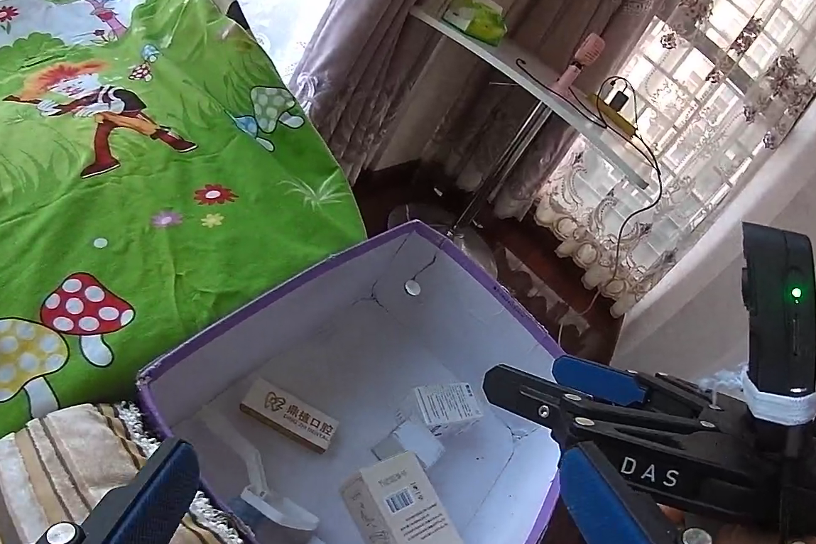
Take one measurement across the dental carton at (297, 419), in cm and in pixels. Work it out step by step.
True size: about 7.9 cm
Opposite edges: (246, 392), (332, 438)
Size in the image = sqrt((332 - 246)^2 + (438 - 392)^2) = 98 px
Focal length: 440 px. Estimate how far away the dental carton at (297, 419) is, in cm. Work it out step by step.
Distance from the camera = focal length * true size / size in the image = 440 * 7.9 / 98 = 35.5 cm
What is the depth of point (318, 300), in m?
0.370
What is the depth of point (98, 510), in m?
0.071
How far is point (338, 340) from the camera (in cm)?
42.9
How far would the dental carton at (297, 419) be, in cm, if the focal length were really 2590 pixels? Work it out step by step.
Distance from the camera = focal length * true size / size in the image = 2590 * 7.9 / 98 = 208.8 cm
